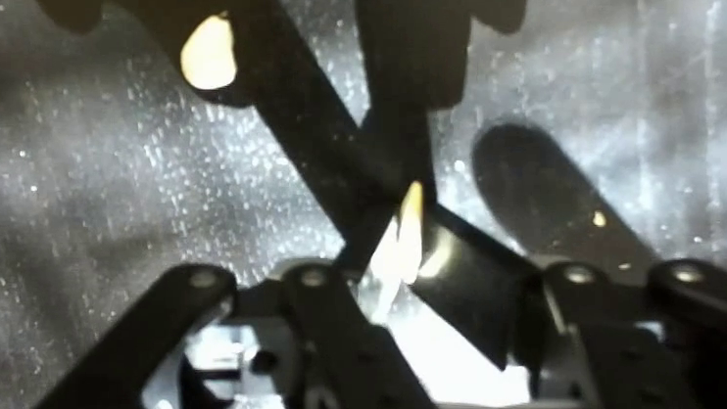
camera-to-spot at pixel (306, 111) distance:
156mm
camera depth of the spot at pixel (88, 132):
152mm
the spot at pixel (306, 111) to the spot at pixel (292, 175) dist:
16mm
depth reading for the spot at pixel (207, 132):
156mm
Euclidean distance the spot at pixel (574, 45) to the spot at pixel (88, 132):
107mm
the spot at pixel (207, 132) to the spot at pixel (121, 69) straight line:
23mm
